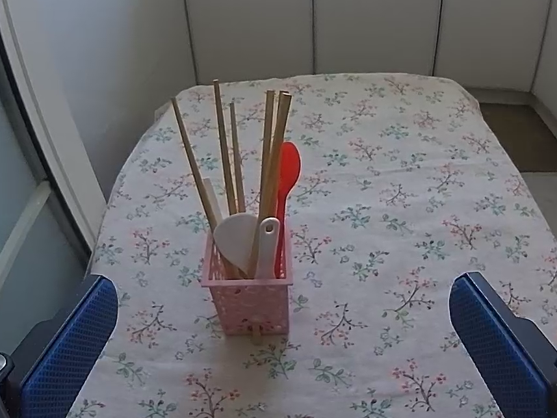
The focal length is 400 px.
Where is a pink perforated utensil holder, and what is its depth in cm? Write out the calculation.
Pixel: (244, 305)
Endpoints: (201, 284), (292, 283)
Size in pixels = √((292 - 201)² + (284 - 283)²) = 91 px
True size ≈ 7.7 cm
Depth = focal length × true size / size in pixels = 400 × 7.7 / 91 = 33.8 cm
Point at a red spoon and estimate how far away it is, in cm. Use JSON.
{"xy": [288, 152], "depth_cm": 37.0}
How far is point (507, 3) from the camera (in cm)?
108.8
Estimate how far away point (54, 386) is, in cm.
6.9
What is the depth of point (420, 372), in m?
0.345
